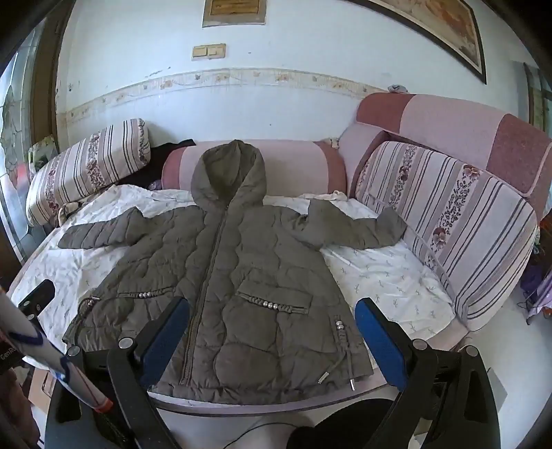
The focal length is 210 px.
**Question:** Which one is deeper in the image, the spot at (388,328) or the spot at (111,234)?
**Answer:** the spot at (111,234)

**Question:** Camera-to-spot at (401,227) range in cm?
**Answer:** 61.5 centimetres

**Question:** What's the depth to the spot at (352,232) in cm?
**Answer:** 61.3 centimetres

**Question:** From the camera, how far is the spot at (289,352) in cm?
**Answer:** 29.8 centimetres

**Question:** what depth is the spot at (339,306) at
I need it in cm.
**Answer:** 37.4 centimetres

**Question:** At what distance from the camera does the spot at (391,342) appear in cm?
**Answer:** 7.2 centimetres

**Question:** Estimate the real-world distance between the spot at (401,227) and the spot at (352,232). I need it in cm.
**Answer:** 19.1 centimetres

